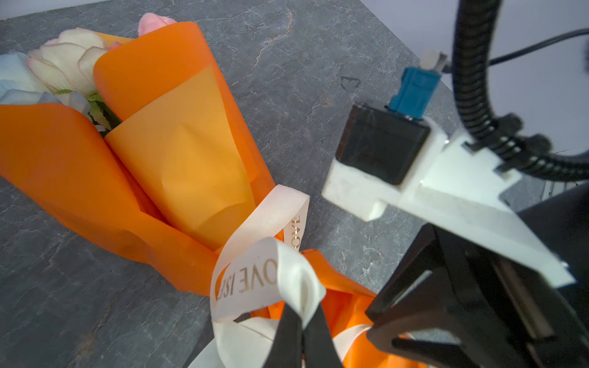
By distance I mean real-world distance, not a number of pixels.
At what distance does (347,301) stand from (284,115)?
0.791 feet

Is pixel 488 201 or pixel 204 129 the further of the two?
pixel 204 129

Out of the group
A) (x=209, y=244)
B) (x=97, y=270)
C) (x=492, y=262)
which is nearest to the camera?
(x=492, y=262)

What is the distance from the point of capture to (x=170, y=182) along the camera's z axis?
0.507ft

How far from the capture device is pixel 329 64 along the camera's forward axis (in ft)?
1.269

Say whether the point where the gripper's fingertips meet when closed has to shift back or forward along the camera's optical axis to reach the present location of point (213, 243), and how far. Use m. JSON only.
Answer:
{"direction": "forward", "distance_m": 0.072}

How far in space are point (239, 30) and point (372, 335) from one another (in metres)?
0.427

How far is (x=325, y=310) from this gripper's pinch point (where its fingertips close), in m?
0.104

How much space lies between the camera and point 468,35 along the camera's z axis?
0.179ft

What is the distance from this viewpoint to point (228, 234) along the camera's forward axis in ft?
0.539

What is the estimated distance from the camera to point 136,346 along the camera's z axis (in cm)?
17.8

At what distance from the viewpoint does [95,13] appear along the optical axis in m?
0.289

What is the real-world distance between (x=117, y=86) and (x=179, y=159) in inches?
3.64

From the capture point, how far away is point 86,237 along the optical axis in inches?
6.32

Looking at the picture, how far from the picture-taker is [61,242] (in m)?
0.190

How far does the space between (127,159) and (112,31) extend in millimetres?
246

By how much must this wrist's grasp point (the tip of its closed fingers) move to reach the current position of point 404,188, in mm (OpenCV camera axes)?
(43, -48, -12)

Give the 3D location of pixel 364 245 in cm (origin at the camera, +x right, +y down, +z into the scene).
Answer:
(8.6, 7.9, 27.1)

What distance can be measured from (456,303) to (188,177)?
16.8cm

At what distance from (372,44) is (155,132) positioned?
0.476m

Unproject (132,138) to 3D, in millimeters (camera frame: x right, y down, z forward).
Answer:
(-127, -31, 158)

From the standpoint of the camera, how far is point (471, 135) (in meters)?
0.074

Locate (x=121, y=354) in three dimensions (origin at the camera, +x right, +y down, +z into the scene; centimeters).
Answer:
(-14.9, 13.6, 17.4)

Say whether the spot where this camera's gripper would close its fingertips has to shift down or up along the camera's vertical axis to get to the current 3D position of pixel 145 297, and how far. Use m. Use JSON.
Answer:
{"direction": "down", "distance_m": 0.050}

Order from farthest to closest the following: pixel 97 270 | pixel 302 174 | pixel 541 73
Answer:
pixel 541 73
pixel 302 174
pixel 97 270

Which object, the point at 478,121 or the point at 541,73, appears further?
the point at 541,73

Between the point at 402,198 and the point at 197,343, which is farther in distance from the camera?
the point at 197,343
